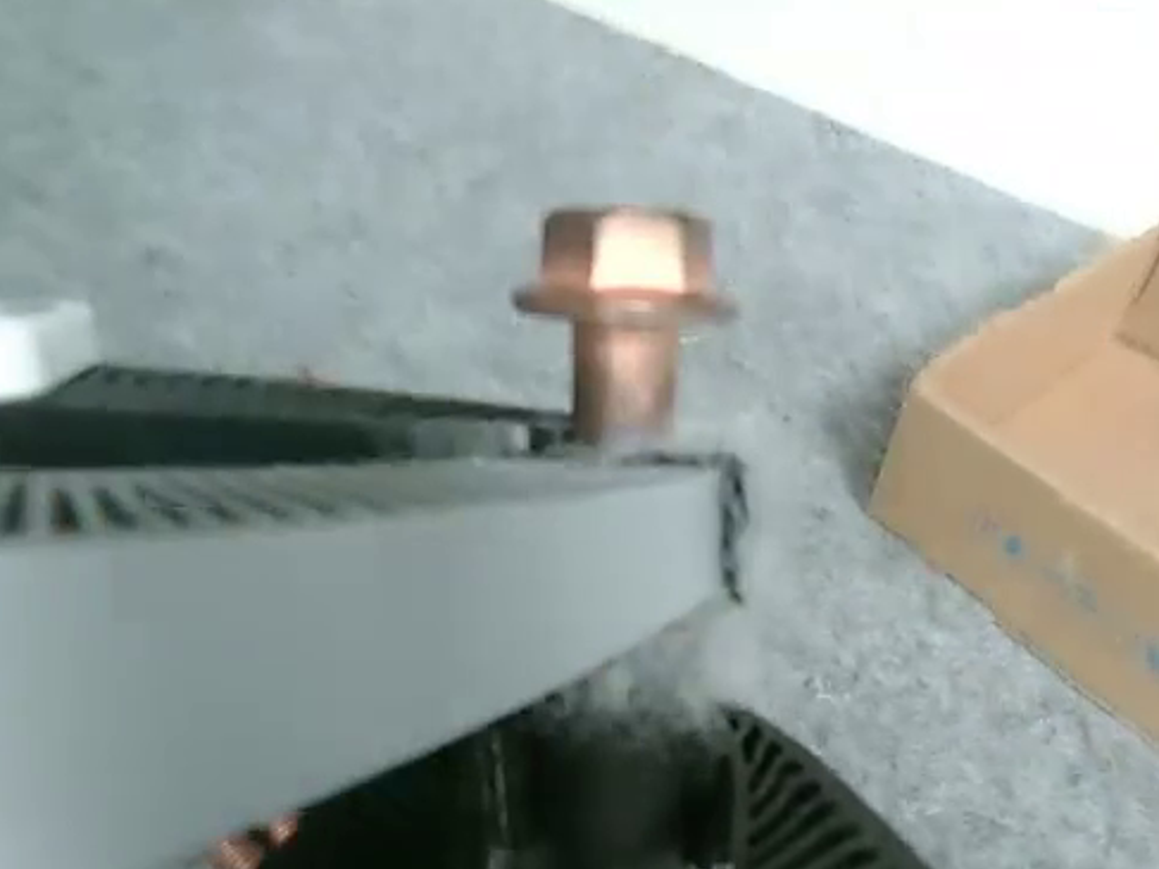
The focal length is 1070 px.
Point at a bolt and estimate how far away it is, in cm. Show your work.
Position in the image: (627, 270)
Edge pixels: (617, 207), (629, 440)
Span in the image = sqrt((629 - 617)**2 + (440 - 207)**2) = 233 px
Real span ~ 2.3 cm
Distance from the camera = focal length * real span / span in the image = 1070 * 2.3 / 233 = 10.6 cm
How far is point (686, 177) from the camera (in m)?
0.447
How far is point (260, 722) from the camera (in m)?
0.067
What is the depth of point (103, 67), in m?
0.460
